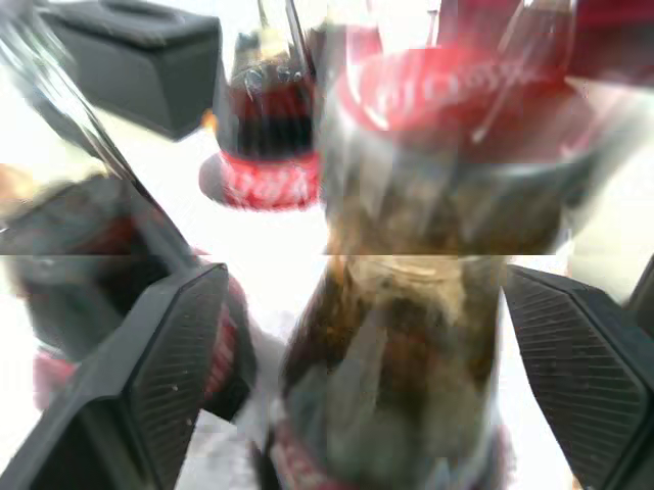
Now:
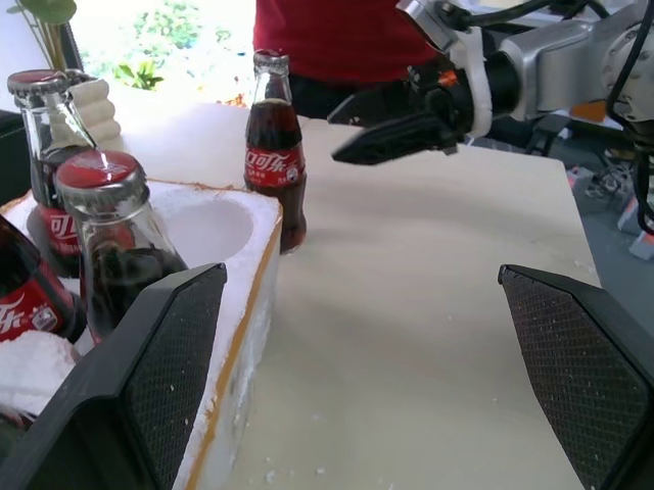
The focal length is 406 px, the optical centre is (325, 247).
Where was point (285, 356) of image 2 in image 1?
hidden
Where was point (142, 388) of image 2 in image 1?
on the gripper
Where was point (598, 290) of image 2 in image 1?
on the gripper
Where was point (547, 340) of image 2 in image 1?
on the gripper
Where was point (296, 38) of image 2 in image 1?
out of view
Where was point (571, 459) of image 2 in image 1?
on the gripper
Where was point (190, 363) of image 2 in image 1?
on the gripper
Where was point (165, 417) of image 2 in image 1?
on the gripper
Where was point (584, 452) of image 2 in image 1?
on the gripper
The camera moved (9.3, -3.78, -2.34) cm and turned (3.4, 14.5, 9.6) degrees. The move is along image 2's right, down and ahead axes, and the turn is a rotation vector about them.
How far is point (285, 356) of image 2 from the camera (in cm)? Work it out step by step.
Same point in image 1: hidden, so can't triangulate
Depth ~ 29.4 cm
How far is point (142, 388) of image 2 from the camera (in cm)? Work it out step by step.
Same point in image 1: it moves with the camera, so can't triangulate
Depth ~ 6.0 cm
